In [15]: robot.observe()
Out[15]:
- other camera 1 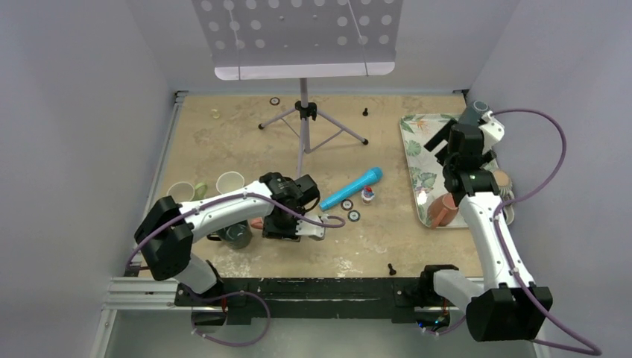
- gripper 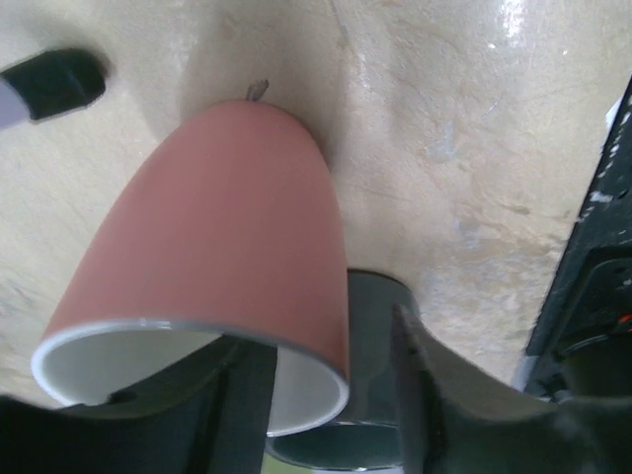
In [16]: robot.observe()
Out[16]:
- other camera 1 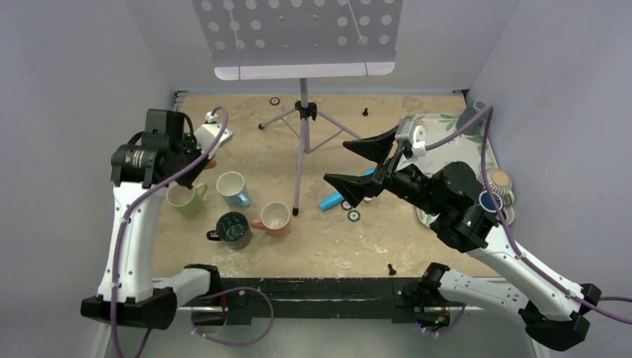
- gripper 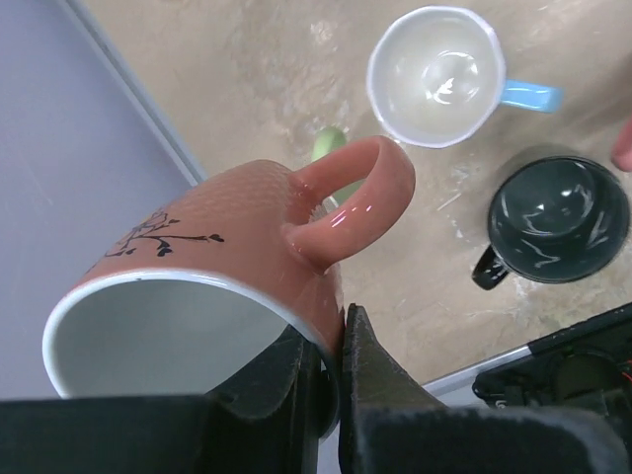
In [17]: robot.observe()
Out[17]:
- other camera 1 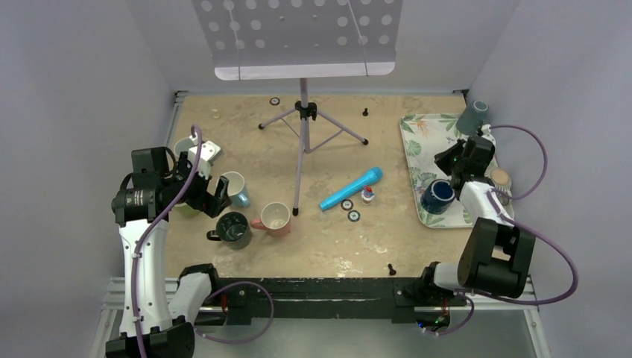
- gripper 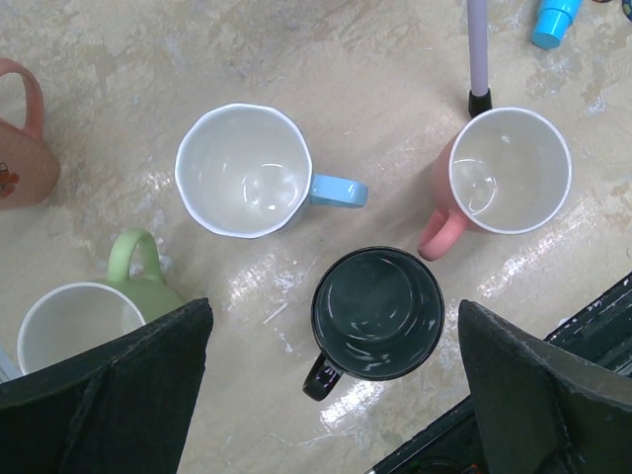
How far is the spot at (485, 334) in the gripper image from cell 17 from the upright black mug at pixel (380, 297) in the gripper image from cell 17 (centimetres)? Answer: 24.3
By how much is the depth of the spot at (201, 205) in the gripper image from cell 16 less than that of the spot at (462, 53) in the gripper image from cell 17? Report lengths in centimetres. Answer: 23.6
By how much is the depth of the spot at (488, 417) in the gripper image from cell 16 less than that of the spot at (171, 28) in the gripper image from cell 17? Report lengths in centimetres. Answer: 34.6
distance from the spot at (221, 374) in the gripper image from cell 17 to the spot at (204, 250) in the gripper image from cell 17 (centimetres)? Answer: 10.6
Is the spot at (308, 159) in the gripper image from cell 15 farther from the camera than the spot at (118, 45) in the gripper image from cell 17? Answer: Nope
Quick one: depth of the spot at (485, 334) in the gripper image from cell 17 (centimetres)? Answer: 11.4
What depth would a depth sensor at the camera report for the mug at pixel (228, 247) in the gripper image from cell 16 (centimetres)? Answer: 10.9
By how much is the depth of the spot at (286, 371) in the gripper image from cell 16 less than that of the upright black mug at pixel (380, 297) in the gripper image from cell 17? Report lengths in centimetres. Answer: 26.9
